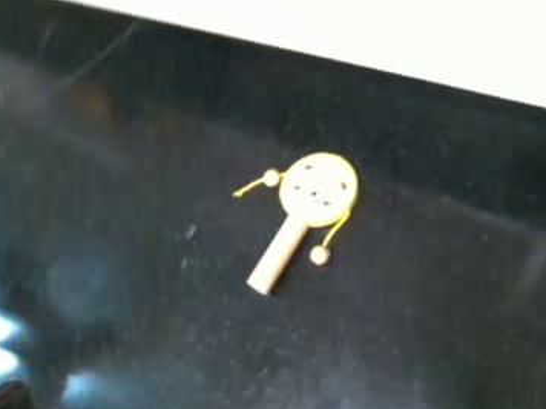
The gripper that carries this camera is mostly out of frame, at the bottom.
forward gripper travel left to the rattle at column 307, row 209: 22 centimeters
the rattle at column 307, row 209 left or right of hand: Right
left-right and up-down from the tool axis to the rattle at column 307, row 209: 2 centimeters right / 6 centimeters down
